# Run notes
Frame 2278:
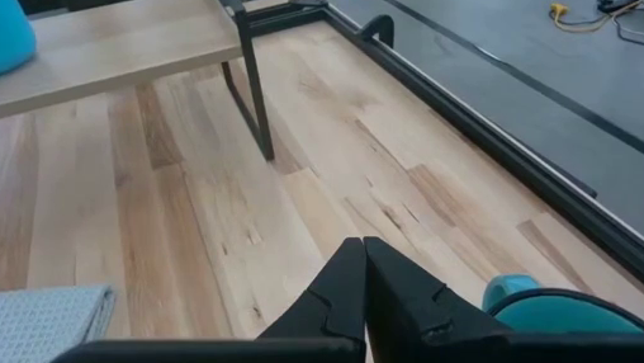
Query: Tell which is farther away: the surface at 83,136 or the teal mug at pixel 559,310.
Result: surface at 83,136
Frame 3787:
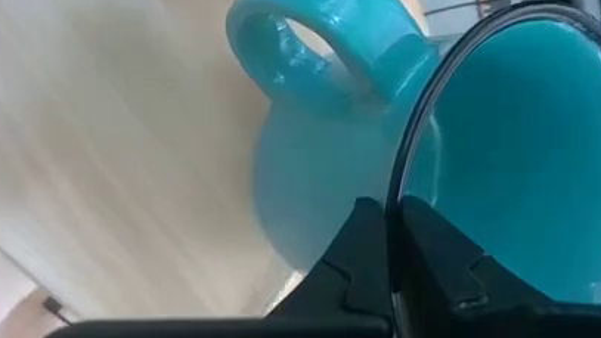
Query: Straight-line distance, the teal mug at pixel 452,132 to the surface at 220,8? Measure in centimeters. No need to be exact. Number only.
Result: 10
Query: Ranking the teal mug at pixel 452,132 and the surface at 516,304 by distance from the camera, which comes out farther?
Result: teal mug at pixel 452,132
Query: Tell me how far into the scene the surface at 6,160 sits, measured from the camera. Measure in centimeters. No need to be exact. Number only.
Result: 14
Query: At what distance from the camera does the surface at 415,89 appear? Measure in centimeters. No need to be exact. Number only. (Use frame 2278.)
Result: 57
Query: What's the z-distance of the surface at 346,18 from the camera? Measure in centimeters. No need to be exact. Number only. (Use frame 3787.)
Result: 11
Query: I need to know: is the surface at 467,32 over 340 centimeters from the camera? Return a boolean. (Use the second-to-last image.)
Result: false
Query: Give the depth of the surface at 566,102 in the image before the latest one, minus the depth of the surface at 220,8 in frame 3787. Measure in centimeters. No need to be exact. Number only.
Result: 178
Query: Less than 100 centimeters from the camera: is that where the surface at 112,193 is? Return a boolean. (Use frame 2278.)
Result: true
